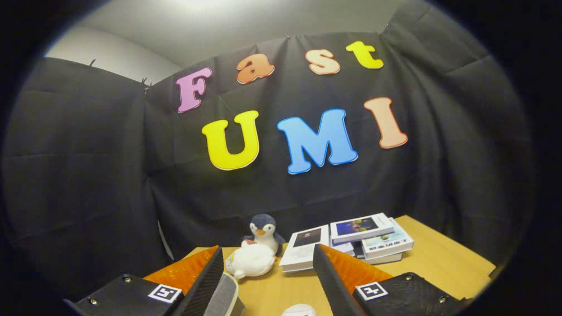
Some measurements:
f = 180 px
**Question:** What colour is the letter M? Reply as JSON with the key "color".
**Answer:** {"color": "blue"}

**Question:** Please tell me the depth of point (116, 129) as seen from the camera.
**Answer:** 80.5 cm

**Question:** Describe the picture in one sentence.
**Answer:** A gripper reaches over a wooden table holding plush toys and stacked boxes or books, in front of a black curtain with colourful letters spelling "Fast UMI".

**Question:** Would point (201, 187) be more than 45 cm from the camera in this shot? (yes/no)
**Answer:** yes

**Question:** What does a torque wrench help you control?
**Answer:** How tightly a bolt is turned

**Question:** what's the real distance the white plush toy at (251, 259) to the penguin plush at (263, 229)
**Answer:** 15.4 cm

